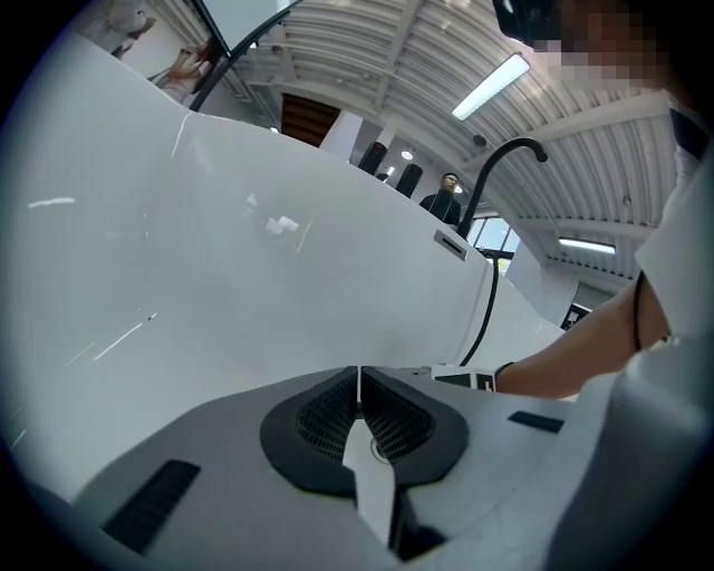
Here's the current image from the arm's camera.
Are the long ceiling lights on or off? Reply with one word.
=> On
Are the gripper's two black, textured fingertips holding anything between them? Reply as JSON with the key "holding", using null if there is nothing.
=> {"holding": null}
Range to the spot at (451,244) (centimeters)? Use a full sentence.
=> The z-distance from the camera to the spot at (451,244) is 37.9 centimetres.
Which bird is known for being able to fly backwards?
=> The hummingbird
how far is it point (445,296) to the spot at (451,244)
(Unit: centimeters) Use a full sentence.
=> The straight-line distance between point (445,296) and the spot at (451,244) is 12.9 centimetres.
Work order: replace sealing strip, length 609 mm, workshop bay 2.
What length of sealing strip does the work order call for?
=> 609 mm
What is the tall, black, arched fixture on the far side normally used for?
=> Dispensing water
Is point (445,296) farther from the camera than point (501,194), or is it the other way around? Use a full sentence.
=> Depth comparison of point (445,296) and point (501,194): the farther is point (501,194).
Guess how far point (454,141) is from the lens. (Unit: centimeters) Tell me briefly.
=> The range from the camera to point (454,141) is 217.8 centimetres.
